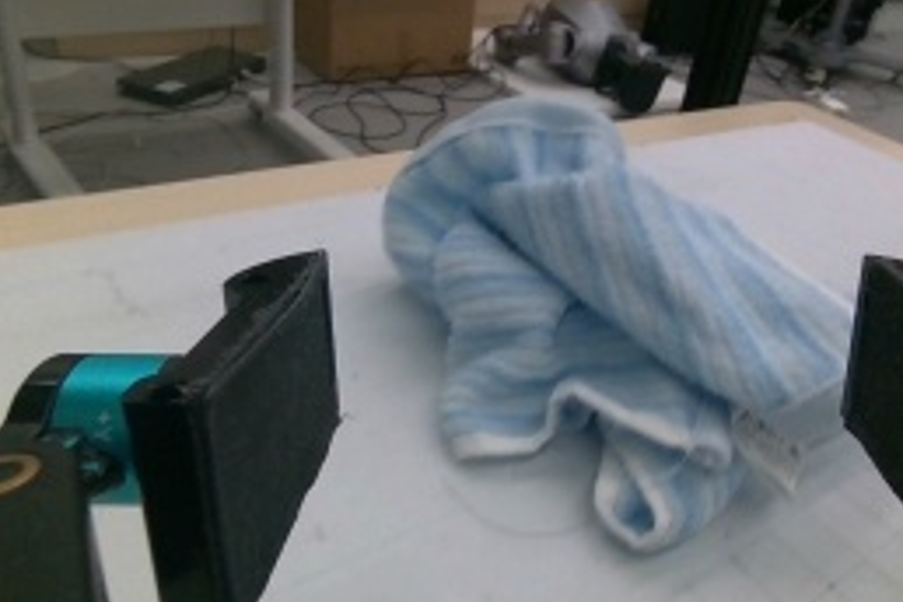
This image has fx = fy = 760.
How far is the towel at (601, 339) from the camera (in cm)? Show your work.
Physical span ≈ 17.0 cm
Endpoints: (396, 177), (763, 468)
Span in pixels = √((763 - 396)² + (468 - 177)²) = 468 px
Distance from the camera = focal length · physical span / span in pixels = 760 · 17.0 / 468 = 27.6 cm
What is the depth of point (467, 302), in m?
0.27
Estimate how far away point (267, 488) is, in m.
0.08
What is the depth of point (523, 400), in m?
0.26
